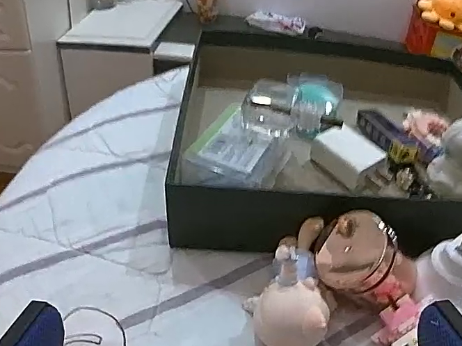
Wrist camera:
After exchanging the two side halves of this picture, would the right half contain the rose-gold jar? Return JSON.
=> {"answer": "no"}
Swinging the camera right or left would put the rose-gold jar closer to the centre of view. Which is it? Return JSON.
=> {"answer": "right"}
